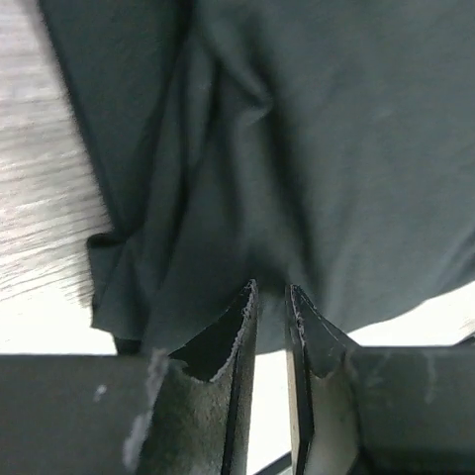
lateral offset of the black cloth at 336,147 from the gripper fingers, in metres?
Right 0.026 m
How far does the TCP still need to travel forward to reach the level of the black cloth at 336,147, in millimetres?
Roughly 46 mm
